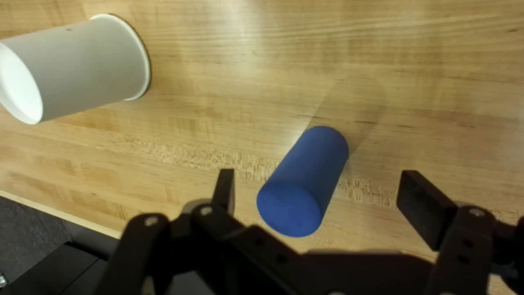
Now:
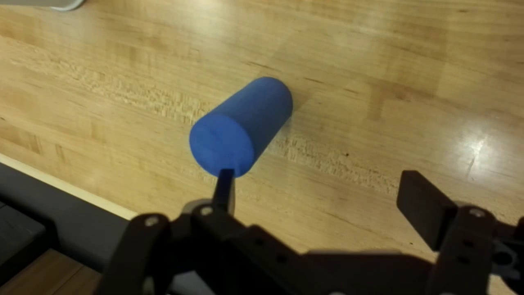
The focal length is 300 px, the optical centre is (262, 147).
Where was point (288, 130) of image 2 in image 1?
[349, 173]
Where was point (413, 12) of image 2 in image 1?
[457, 41]
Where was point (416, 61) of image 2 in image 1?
[472, 87]
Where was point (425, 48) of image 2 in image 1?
[478, 72]
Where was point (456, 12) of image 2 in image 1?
[506, 32]
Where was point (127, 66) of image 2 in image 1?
[189, 136]
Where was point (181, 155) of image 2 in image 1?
[248, 207]
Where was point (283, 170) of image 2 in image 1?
[350, 211]
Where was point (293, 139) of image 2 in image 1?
[355, 180]
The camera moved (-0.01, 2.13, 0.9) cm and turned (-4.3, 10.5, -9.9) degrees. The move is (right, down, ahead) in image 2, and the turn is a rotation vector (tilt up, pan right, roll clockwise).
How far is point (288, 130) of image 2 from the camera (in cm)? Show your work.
Match in image 1: (349, 173)
Lens distortion: small
Corrected for the turn = (349, 173) rotated by (4.3, -10.5, 9.9) degrees = (288, 159)
Disparity in y = 159 − 130 = 29 px
Pixels from centre = 159 − 147 = 12 px
Depth = (focal length × move down − pixels from centre × move ahead) ÷ disparity = (300 × 2.13 − 12 × 0.9) ÷ 29 = (639 − 10.8) ÷ 29 = 628.2 ÷ 29 = 21.7 cm
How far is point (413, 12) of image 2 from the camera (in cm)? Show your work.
Match in image 1: (457, 41)
Lens distortion: small
Corrected for the turn = (457, 41) rotated by (4.3, -10.5, 9.9) degrees = (406, 55)
Disparity in y = 55 − 12 = 43 px
Pixels from centre = 55 − 147 = -92 px
Depth = (focal length × move down − pixels from centre × move ahead) ÷ disparity = (300 × 2.13 − (-92) × 0.9) ÷ 43 = (639 − (-82.8)) ÷ 43 = 721.8 ÷ 43 = 16.8 cm
